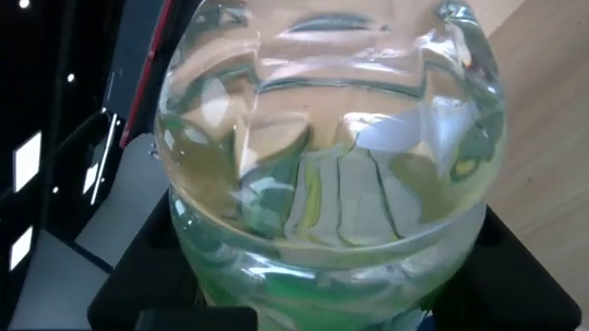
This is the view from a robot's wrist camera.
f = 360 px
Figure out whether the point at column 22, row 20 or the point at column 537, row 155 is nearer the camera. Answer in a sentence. The nearer to the camera, of the point at column 537, row 155 and the point at column 22, row 20, is the point at column 537, row 155.
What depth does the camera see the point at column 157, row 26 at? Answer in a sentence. By my estimate, the point at column 157, row 26 is 1.71 m from the camera.
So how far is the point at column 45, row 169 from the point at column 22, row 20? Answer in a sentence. distance from the point at column 45, row 169 to the point at column 22, row 20 is roughly 1.48 m
